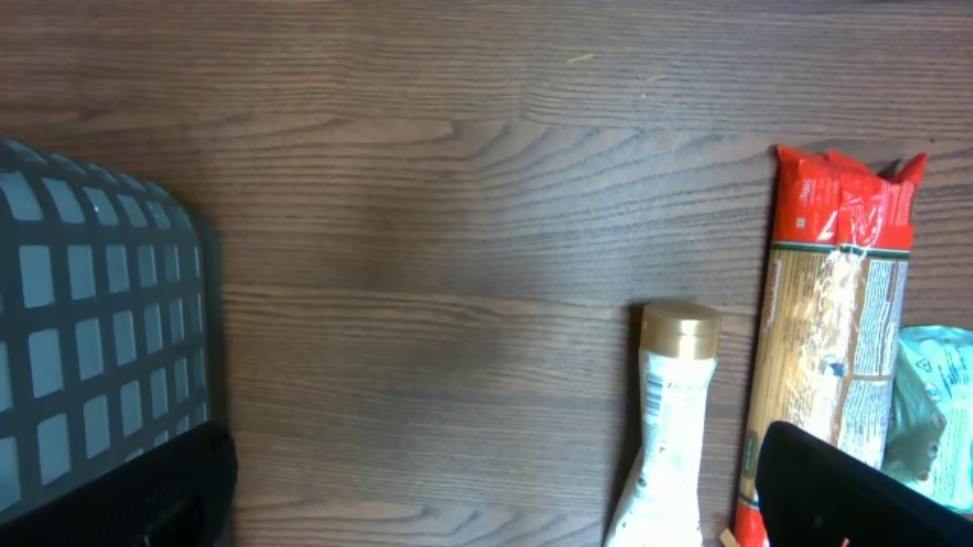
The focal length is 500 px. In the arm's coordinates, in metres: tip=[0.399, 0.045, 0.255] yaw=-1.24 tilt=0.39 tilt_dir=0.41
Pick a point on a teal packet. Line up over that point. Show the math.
Teal packet: at (931, 427)
Going straight down, the gripper lands at: (499, 298)
Gap right in the picture ≈ 0.287 m
Gap up in the picture ≈ -0.078 m
Picture right, in the arm's axes = (cos(yaw), sin(yaw)) = (cos(-1.24), sin(-1.24)) = (0.325, -0.946)
Picture up, in the arm's axes = (-sin(yaw), cos(yaw)) = (0.946, 0.325)
Move = gap right × picture right + gap up × picture up = 0.287 × (0.325, -0.946) + (-0.078) × (0.946, 0.325) = (0.019, -0.297) m
Target = tip + move = (0.399, 0.045) + (0.019, -0.297) = (0.418, -0.252) m
Length of the move = √(0.019² + (-0.297)²) = 0.298 m
Lined up to begin with (within 0.02 m)? 0.298 ≥ 0.02, so no
